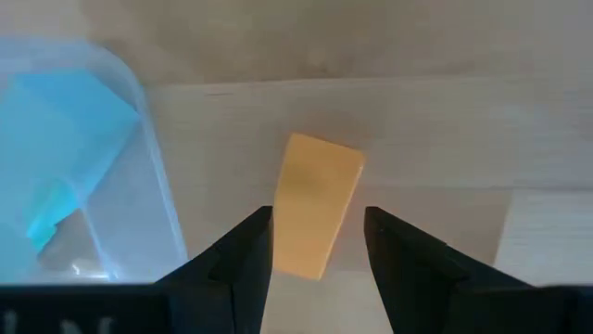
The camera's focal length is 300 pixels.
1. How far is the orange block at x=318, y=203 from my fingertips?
1.0 cm
